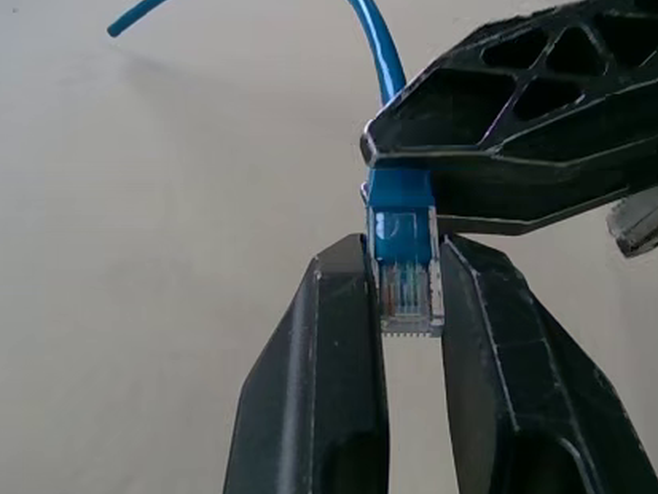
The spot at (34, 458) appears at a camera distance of 13cm.
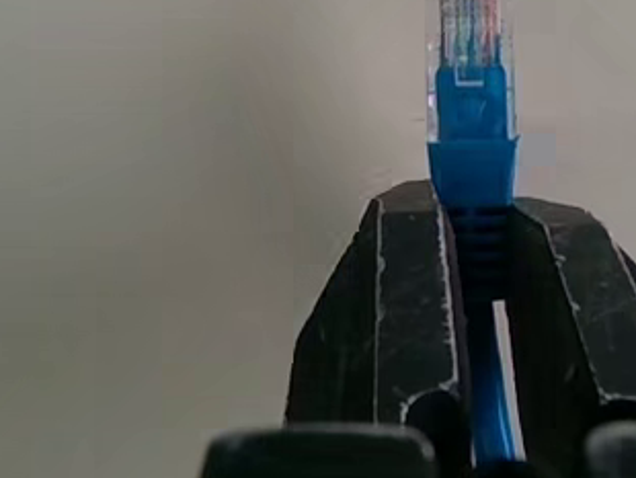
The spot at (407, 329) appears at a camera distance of 7cm.
